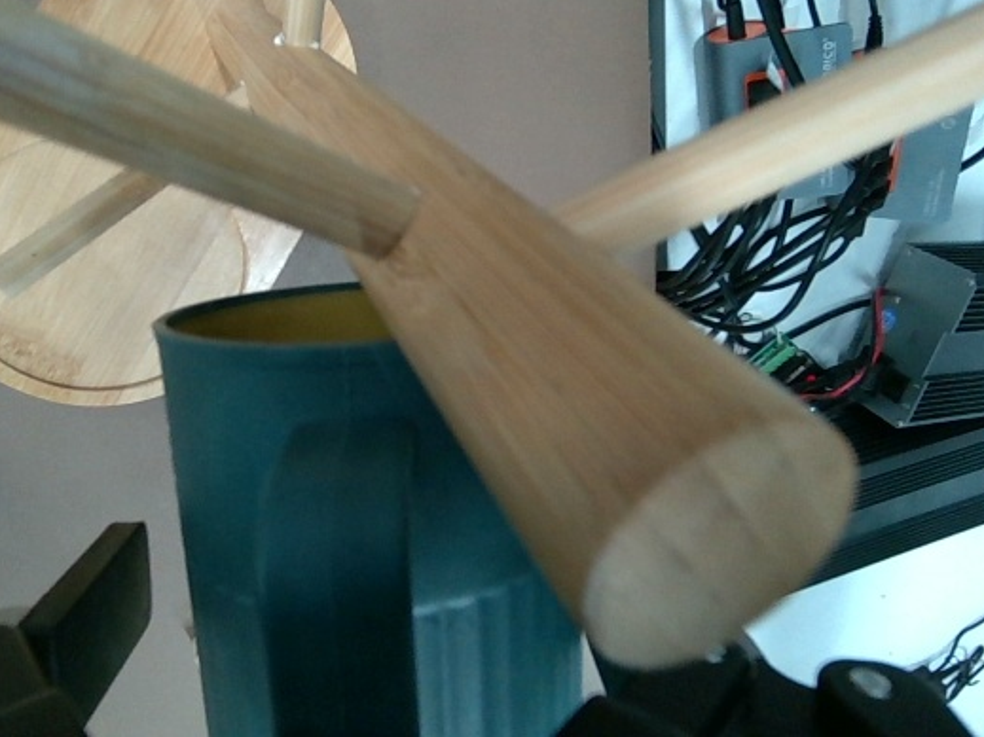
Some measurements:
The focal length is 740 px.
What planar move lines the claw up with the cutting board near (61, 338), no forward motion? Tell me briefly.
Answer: It needs 14.4 cm to the left and 2.7 cm up.
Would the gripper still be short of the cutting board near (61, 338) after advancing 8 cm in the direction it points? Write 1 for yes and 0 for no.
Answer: 1
